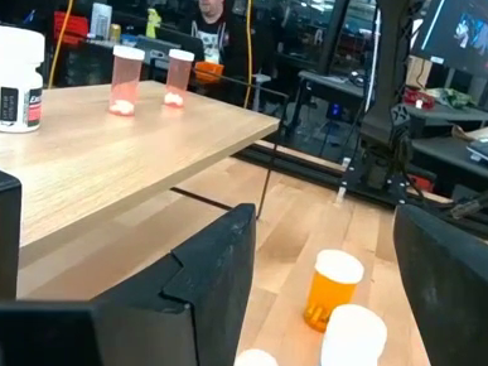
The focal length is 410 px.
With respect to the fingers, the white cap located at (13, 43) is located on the left.
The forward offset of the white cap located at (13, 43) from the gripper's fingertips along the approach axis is 6.9in.
